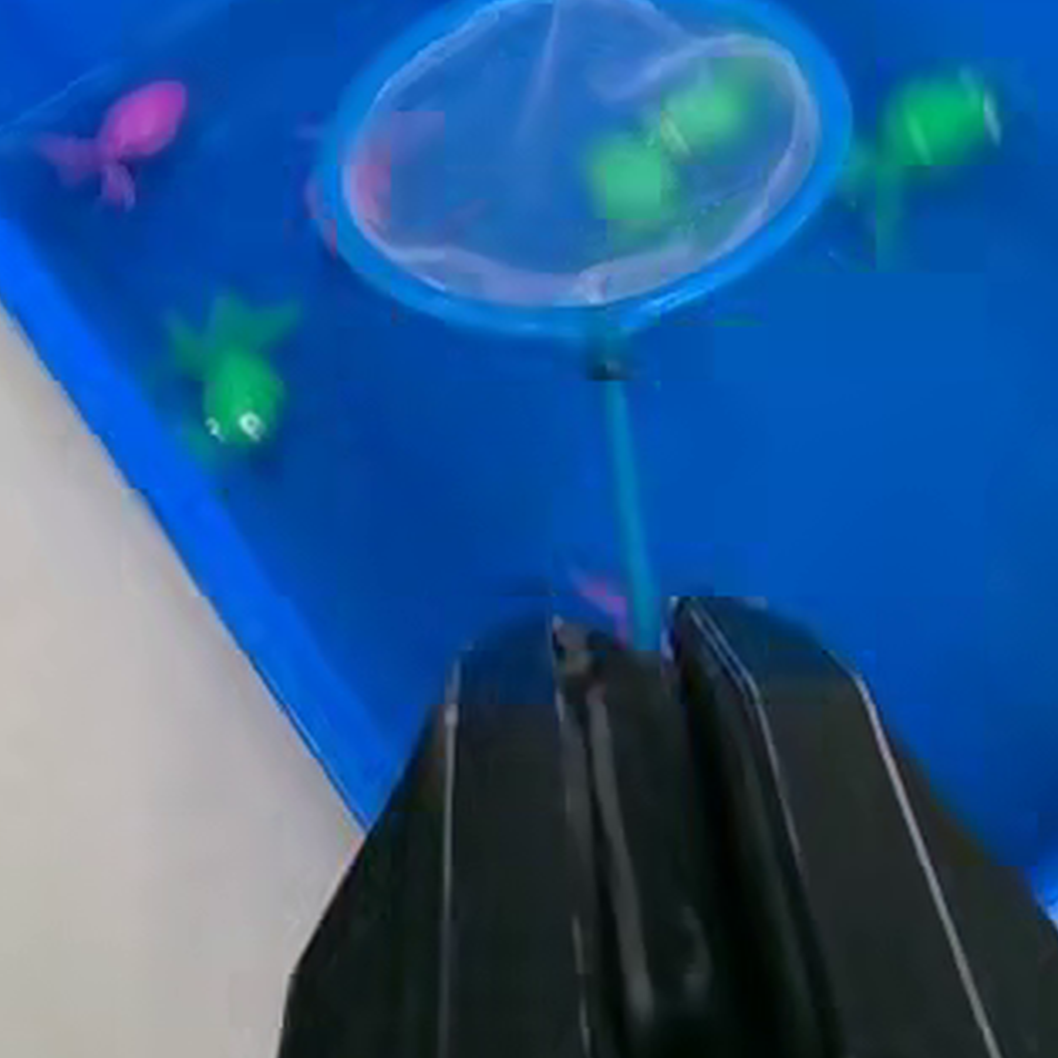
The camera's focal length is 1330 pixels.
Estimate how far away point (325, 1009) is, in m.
0.062
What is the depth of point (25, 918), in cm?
25.9
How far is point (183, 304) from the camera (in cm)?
28.5
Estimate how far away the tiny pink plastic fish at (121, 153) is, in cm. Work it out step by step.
True size ~ 2.9 cm
Edges: (70, 180), (180, 123)
Size in the image = sqrt((180 - 70)**2 + (180 - 123)**2) = 124 px
Distance from the camera = focal length * true size / size in the image = 1330 * 2.9 / 124 = 31.1 cm
